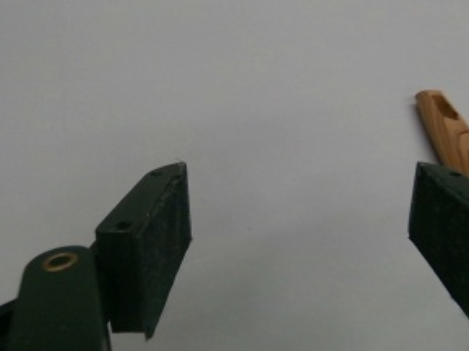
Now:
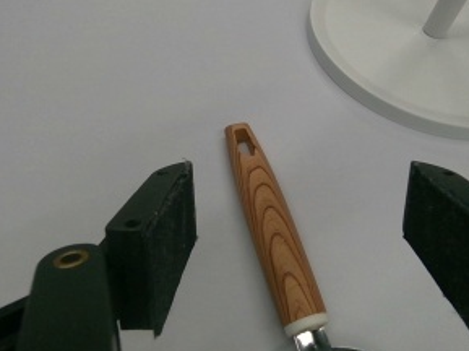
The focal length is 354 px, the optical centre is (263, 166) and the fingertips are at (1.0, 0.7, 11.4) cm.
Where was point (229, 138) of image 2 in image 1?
[424, 103]
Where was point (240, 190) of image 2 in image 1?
[448, 151]
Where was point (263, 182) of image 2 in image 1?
out of view
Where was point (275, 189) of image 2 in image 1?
out of view
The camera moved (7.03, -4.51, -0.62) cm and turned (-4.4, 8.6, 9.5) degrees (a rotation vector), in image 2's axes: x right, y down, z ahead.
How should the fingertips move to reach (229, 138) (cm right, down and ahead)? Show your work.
Same point in image 1: (424, 103)
Lens distortion: small
With the camera's turn undone = (424, 103) rotated by (4.4, -8.6, -9.5) degrees = (352, 58)
Shift in x = 352 − 229 = 123 px
Pixels from centre = 352 − 263 = 89 px
Depth = (focal length × move right − pixels from centre × move ahead) / shift = (354 × 7.03 − 89 × (-0.62)) / 123 = (2488.62 − (-55.18)) / 123 = 2543.8 / 123 = 20.7 cm
Right of the camera = (x − centre x) × depth / focal length = (229 − 263) × 20.7 / 354 = -2.0 cm
Down from the camera = (y − centre y) × depth / focal length = (138 − 166) × 20.7 / 354 = -1.6 cm
Offset = (right, down, depth) − fingertips = (-2.0, -1.6, 20.7) − (1.0, 0.7, 11.4) = (-3.0, -2.3, 9.3) cm
Between the fingers? no
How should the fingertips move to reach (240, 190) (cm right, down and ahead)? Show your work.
Same point in image 1: (448, 151)
Lens distortion: small
With the camera's turn undone = (448, 151) rotated by (4.4, -8.6, -9.5) degrees = (380, 101)
Shift in x = 380 − 240 = 140 px
Pixels from centre = 380 − 263 = 117 px
Depth = (focal length × move right − pixels from centre × move ahead) / shift = (354 × 7.03 − 117 × (-0.62)) / 140 = (2488.62 − (-72.54)) / 140 = 2561.16 / 140 = 18.3 cm
Right of the camera = (x − centre x) × depth / focal length = (240 − 263) × 18.3 / 354 = -1.2 cm
Down from the camera = (y − centre y) × depth / focal length = (190 − 166) × 18.3 / 354 = 1.2 cm
Offset = (right, down, depth) − fingertips = (-1.2, 1.2, 18.3) − (1.0, 0.7, 11.4) = (-2.2, 0.5, 6.9) cm
Between the fingers? no
